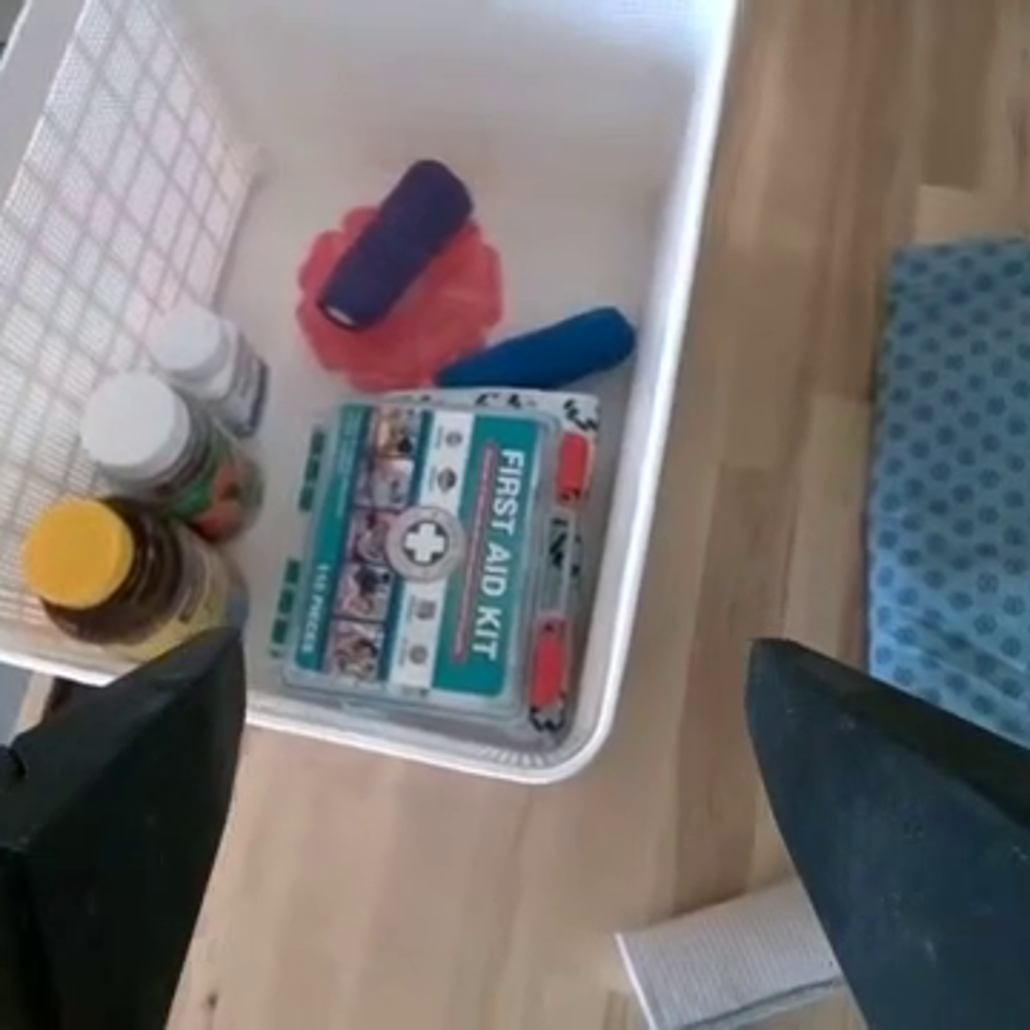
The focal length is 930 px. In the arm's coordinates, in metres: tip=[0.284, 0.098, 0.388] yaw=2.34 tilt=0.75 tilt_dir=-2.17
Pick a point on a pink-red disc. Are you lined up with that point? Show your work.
Pink-red disc: at (453, 298)
Spot straight below the gripper: (593, 843)
Offset right in the image ≈ -0.059 m
Offset up in the image ≈ 0.295 m
Image right, in the arm's axes = (cos(yaw), sin(yaw)) = (cos(2.34), sin(2.34)) = (-0.696, 0.718)
Image up, in the arm's axes = (-sin(yaw), cos(yaw)) = (-0.718, -0.696)
Move = offset right * image right + offset up * image up = -0.059 * (-0.696, 0.718) + 0.295 * (-0.718, -0.696) = (-0.171, -0.248) m
New position = tip + move = (0.284, 0.098) + (-0.171, -0.248) = (0.113, -0.150) m
Distance to move = sqrt((-0.171)^2 + (-0.248)^2) = 0.301 m
Lined up (within 0.02 m)? 0.301 >= 0.02, so no
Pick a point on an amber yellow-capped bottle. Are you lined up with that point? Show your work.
Amber yellow-capped bottle: at (104, 559)
Spot straight below the gripper: (593, 843)
Offset right in the image ≈ -0.201 m
Offset up in the image ≈ 0.112 m
Image right, in the arm's axes = (cos(yaw), sin(yaw)) = (cos(2.34), sin(2.34)) = (-0.696, 0.718)
Image up, in the arm's axes = (-sin(yaw), cos(yaw)) = (-0.718, -0.696)
Move = offset right * image right + offset up * image up = -0.201 * (-0.696, 0.718) + 0.112 * (-0.718, -0.696) = (0.059, -0.222) m
New position = tip + move = (0.284, 0.098) + (0.059, -0.222) = (0.343, -0.124) m
Distance to move = sqrt(0.059^2 + (-0.222)^2) = 0.230 m
Lined up (within 0.02 m)? 0.230 >= 0.02, so no
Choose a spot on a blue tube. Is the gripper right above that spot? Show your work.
Blue tube: at (539, 350)
Spot straight below the gripper: (593, 843)
Offset right in the image ≈ -0.012 m
Offset up in the image ≈ 0.254 m
Image right, in the arm's axes = (cos(yaw), sin(yaw)) = (cos(2.34), sin(2.34)) = (-0.696, 0.718)
Image up, in the arm's axes = (-sin(yaw), cos(yaw)) = (-0.718, -0.696)
Move = offset right * image right + offset up * image up = -0.012 * (-0.696, 0.718) + 0.254 * (-0.718, -0.696) = (-0.174, -0.185) m
New position = tip + move = (0.284, 0.098) + (-0.174, -0.185) = (0.110, -0.087) m
Distance to move = sqrt((-0.174)^2 + (-0.185)^2) = 0.254 m
Lined up (within 0.02 m)? 0.254 >= 0.02, so no
